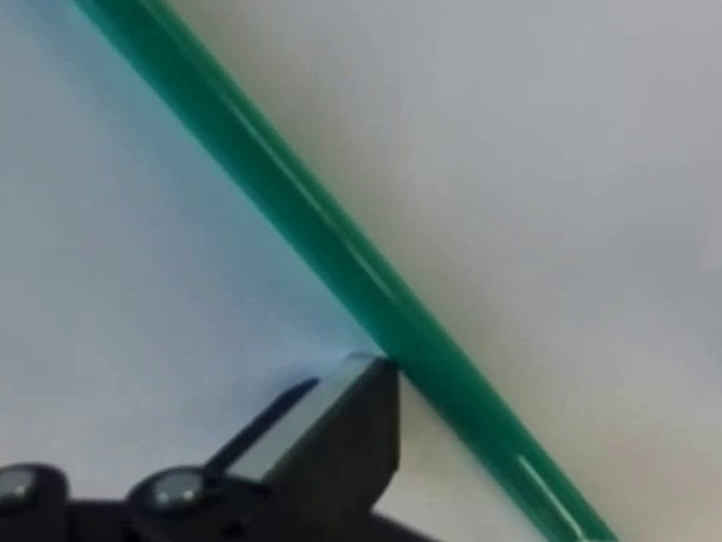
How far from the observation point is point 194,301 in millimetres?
139

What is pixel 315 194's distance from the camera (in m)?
0.14

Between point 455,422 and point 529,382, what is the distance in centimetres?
1.4

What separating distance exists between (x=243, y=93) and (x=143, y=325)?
3.8 cm

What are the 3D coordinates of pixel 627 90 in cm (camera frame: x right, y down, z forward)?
(4.2, -2.8, 13.9)

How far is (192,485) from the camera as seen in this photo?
107 mm

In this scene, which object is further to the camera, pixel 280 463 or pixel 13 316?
pixel 13 316

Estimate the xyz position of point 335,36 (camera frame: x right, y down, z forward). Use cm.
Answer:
(-0.4, -3.4, 13.2)

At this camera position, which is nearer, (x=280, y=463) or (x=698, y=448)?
(x=280, y=463)

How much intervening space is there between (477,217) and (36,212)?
6.5 centimetres

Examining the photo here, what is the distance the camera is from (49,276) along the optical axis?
0.444 ft

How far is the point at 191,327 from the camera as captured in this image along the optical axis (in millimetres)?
140

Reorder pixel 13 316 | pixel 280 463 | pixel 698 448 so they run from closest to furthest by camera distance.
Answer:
pixel 280 463
pixel 13 316
pixel 698 448

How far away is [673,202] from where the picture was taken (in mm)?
145

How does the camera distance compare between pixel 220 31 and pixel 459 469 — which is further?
pixel 459 469

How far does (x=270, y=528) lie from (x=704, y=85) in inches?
3.76

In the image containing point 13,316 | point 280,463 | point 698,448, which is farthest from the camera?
point 698,448

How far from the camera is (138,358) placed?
0.459ft

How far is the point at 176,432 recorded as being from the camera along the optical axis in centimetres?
14.4

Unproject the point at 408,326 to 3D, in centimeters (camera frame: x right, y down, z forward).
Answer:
(0.8, 0.9, 14.3)

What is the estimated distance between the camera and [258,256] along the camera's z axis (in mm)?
139

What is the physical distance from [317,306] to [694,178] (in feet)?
0.21
